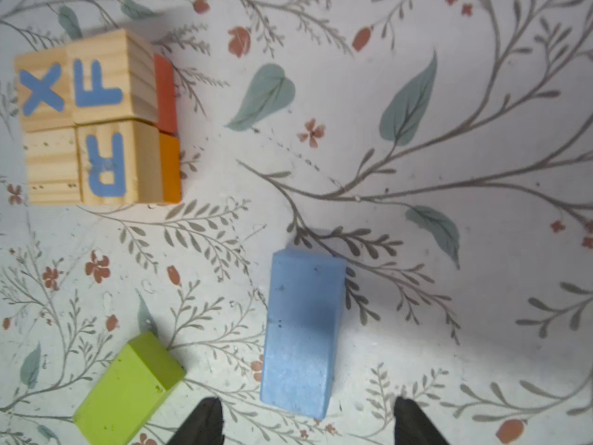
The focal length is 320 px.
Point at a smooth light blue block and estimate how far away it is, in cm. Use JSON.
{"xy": [306, 275], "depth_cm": 12.3}
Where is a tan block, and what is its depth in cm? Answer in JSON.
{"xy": [49, 148], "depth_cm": 13.1}
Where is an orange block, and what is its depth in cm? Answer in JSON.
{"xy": [165, 89], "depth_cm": 13.8}
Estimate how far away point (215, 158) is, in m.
0.14
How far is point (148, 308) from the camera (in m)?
0.16
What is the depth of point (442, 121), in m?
0.12
